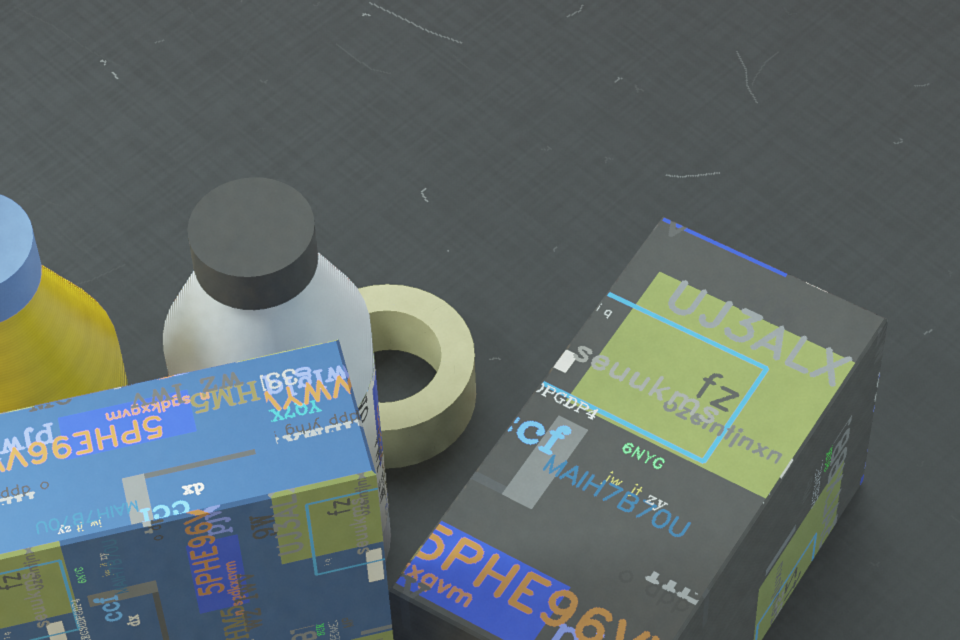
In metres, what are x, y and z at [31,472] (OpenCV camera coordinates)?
(-0.093, 0.032, 0.576)

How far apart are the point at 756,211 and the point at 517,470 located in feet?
0.581

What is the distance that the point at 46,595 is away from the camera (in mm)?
579

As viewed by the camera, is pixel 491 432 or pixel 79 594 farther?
pixel 491 432

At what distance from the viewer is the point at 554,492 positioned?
67.9cm

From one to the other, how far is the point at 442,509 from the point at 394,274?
0.084 metres

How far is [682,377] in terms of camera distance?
0.698m

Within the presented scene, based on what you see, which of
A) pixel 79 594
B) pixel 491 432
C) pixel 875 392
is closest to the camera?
pixel 79 594

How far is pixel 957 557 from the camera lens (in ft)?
2.475

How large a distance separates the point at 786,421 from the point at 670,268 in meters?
0.056

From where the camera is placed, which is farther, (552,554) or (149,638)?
(552,554)

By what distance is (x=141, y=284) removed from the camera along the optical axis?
0.818 meters

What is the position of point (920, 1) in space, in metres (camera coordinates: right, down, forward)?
(0.140, -0.101, 0.877)

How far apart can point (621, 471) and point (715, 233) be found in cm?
15.9

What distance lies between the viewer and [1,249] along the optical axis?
62.6 centimetres

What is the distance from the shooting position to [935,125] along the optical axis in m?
0.846

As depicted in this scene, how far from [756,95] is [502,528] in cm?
23.3

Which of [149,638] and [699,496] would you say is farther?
[699,496]

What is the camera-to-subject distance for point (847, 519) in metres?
0.763

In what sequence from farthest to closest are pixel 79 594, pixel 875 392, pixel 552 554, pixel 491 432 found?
pixel 491 432 > pixel 875 392 > pixel 552 554 > pixel 79 594

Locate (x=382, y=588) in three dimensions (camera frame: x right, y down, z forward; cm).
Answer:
(-2.2, 5.9, 61.0)

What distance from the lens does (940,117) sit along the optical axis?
848 millimetres

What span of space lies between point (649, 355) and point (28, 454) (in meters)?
0.186
